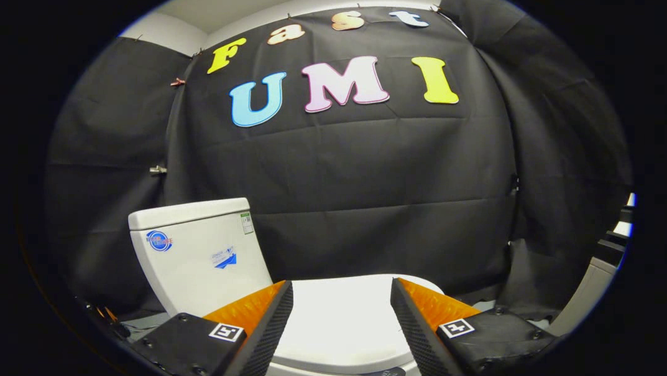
<question>So how far away from us is pixel (x=354, y=263) in this picture, in cm?</question>
<answer>79.6 cm</answer>
<question>For this image, is the camera closer to pixel (x=406, y=126) or not, when compared with pixel (x=209, y=96)? Answer yes or no.</question>
<answer>yes</answer>
<question>camera to pixel (x=258, y=277) distance pls
Measure in cm.</question>
<answer>48.6 cm</answer>
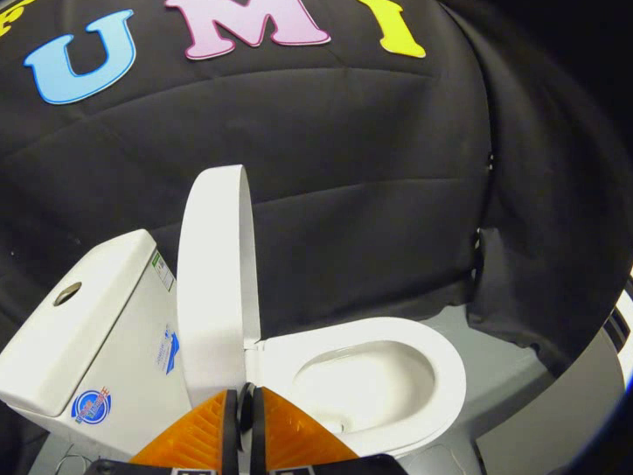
<question>So how far away from us is the seat @ (x=429, y=350) in this picture, in cm?</question>
<answer>48.3 cm</answer>
<question>For this image, is the camera closer to pixel (x=405, y=220) or not, when compared with the cistern @ (x=87, y=327)? Answer yes or no.</question>
<answer>no</answer>
<question>camera to pixel (x=100, y=214) distance pls
Measure in cm.</question>
<answer>61.1 cm</answer>
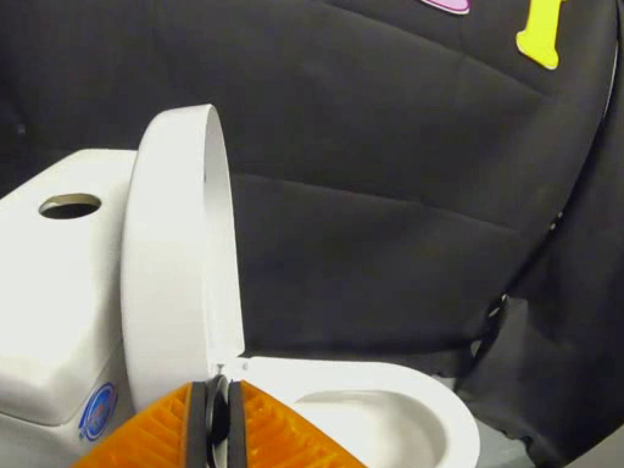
<question>So how far away from us is pixel (x=122, y=457) in this picture, in cm?</question>
<answer>8.4 cm</answer>
<question>For this image, is the camera closer to pixel (x=519, y=183) or not, when compared with pixel (x=367, y=141)? Answer yes or no.</question>
<answer>no</answer>
<question>camera to pixel (x=419, y=46) distance pls
Measure in cm.</question>
<answer>70.4 cm</answer>
